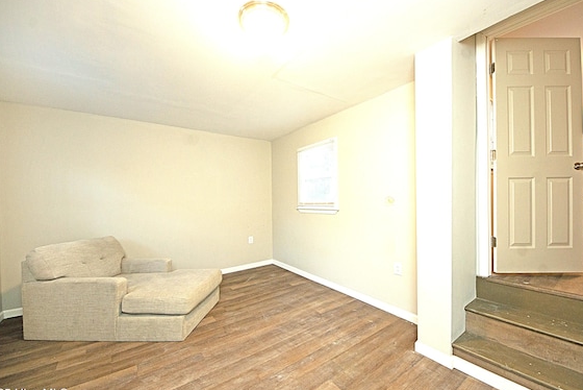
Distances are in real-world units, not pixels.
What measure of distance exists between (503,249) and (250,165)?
3.55 meters

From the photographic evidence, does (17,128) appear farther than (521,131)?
Yes

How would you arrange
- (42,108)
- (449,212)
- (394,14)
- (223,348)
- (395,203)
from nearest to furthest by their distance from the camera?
(394,14), (449,212), (223,348), (395,203), (42,108)

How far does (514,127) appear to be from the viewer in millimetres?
1824

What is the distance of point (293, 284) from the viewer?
329 centimetres

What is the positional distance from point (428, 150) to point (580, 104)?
1454 mm

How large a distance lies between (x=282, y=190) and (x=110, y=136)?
97.0 inches

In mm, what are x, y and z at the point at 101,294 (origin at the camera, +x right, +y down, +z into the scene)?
(-1595, 843, 2092)

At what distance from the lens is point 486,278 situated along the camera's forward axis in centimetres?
175

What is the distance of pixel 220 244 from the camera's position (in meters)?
3.86

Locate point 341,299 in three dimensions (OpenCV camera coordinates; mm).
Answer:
(619, 1242, 2726)

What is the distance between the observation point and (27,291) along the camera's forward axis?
2111 millimetres

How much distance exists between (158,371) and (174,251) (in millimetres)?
1962

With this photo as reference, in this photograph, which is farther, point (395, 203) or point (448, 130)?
point (395, 203)

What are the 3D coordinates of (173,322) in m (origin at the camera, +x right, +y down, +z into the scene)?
(-0.99, 1.09, 2.07)

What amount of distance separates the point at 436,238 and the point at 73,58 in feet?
9.93

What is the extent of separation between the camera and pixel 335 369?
162 centimetres

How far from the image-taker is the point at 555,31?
6.39 ft

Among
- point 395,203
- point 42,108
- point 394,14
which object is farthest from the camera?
point 42,108

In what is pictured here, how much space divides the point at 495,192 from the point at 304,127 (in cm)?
249

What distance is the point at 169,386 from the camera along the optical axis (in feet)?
5.16

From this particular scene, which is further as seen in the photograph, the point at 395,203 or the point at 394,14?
the point at 395,203

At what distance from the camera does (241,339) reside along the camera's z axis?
205 cm
